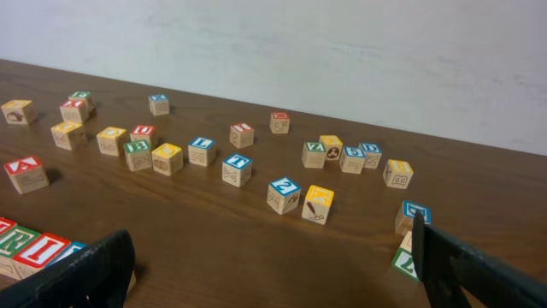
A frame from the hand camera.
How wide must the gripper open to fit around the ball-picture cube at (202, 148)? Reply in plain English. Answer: 3.8 cm or so.
